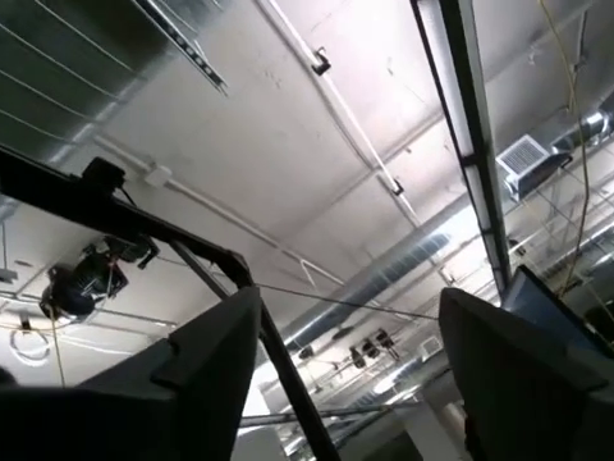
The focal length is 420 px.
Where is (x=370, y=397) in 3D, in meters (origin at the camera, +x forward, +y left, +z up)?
(5.490, -0.843, -2.223)

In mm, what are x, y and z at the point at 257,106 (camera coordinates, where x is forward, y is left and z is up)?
(2400, 284, 711)

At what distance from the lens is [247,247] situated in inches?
130.77

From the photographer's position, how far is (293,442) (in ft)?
16.287

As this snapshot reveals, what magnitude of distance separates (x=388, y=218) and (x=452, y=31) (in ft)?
7.990

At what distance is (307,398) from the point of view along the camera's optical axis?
86.4 centimetres

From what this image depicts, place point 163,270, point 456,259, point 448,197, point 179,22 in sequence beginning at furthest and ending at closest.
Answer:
point 456,259
point 448,197
point 163,270
point 179,22

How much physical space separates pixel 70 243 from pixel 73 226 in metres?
0.156

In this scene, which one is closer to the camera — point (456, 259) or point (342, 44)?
point (342, 44)

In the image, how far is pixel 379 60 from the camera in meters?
2.528

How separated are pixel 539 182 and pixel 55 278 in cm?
391.7

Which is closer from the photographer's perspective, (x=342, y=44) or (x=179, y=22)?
(x=179, y=22)

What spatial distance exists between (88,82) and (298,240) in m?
2.344

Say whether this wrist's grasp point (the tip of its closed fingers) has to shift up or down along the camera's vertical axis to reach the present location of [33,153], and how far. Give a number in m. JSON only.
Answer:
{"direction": "up", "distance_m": 0.291}

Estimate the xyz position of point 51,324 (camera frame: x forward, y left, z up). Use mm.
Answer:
(2777, 1713, -631)

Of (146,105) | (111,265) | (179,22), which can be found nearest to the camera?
(179,22)

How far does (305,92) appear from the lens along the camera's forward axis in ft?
8.094

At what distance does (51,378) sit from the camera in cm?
324.6

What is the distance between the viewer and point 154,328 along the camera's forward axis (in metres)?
3.461

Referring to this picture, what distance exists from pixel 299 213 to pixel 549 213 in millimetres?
3596

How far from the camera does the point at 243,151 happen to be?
102.15 inches

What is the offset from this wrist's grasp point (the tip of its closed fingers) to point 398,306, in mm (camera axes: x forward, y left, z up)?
(5042, -1127, -929)

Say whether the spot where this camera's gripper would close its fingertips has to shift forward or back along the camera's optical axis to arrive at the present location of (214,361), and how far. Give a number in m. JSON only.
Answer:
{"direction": "back", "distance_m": 0.038}

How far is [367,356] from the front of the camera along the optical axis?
559.9cm

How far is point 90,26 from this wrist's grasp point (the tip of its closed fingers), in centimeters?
145.3

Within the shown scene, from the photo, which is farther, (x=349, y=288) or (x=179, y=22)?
(x=349, y=288)

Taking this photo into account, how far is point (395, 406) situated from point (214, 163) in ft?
14.504
